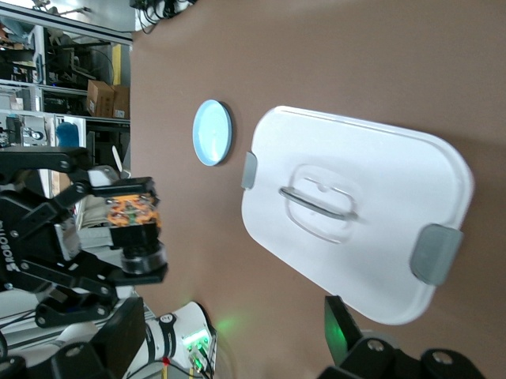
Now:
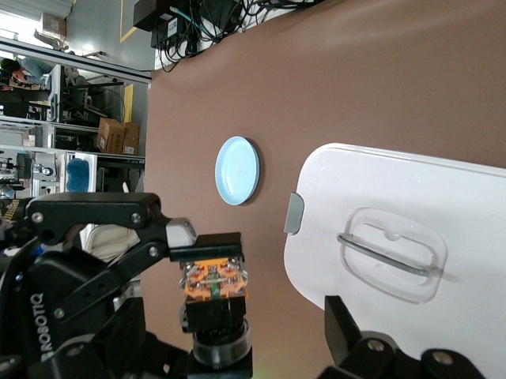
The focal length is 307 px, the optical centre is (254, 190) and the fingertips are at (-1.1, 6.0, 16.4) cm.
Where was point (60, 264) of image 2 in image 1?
[12, 199]
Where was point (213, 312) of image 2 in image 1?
[130, 234]
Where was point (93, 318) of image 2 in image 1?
[42, 239]
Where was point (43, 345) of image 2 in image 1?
[7, 258]
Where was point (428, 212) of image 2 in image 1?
[350, 166]
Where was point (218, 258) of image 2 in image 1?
[130, 194]
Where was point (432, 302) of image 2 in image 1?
[350, 242]
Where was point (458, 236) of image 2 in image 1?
[370, 186]
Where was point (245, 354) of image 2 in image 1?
[160, 266]
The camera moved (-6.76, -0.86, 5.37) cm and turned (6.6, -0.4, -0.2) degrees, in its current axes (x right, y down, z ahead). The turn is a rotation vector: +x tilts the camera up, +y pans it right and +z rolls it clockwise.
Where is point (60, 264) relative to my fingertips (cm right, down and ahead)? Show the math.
In image 1: (12, 199)
Lens distortion: small
With the camera's turn undone = (12, 199) rotated by (-6.6, 0.4, 0.2) degrees = (13, 234)
Disparity in x = 13 - 60 = -47 px
Pixels from centre = 13 - 254 = -241 px
Depth = (focal length · move right - pixels from centre · move ahead) / disparity = (307 · (-6.76) - (-241) · 5.37) / (-47) = (-2075.32 - (-1294.17)) / (-47) = -781.15 / (-47) = 16.6 cm
Right of the camera ≈ -10.7 cm
Down from the camera ≈ 4.1 cm
From the fingertips = (right, down, depth) - fingertips = (-10.7, 4.1, 16.6) - (-1.1, 6.0, 16.4) = (-9.6, -1.9, 0.2) cm
Between the fingers? no
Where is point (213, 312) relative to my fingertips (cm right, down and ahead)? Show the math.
In image 1: (130, 234)
Lens distortion: small
With the camera's turn undone = (130, 234) rotated by (-6.6, 0.4, 0.2) degrees = (129, 270)
Disparity in x = 129 - 213 = -84 px
Pixels from centre = 129 - 254 = -125 px
Depth = (focal length · move right - pixels from centre · move ahead) / disparity = (307 · (-6.76) - (-125) · 5.37) / (-84) = (-2075.32 - (-671.25)) / (-84) = -1404.07 / (-84) = 16.7 cm
Right of the camera = (x - centre x) · depth / focal length = (213 - 254) · 16.7 / 307 = -2.2 cm
Down from the camera = (y - centre y) · depth / focal length = (312 - 190) · 16.7 / 307 = 6.6 cm
From the fingertips = (right, down, depth) - fingertips = (-2.2, 6.6, 16.7) - (-1.1, 6.0, 16.4) = (-1.1, 0.6, 0.3) cm
Between the fingers? yes
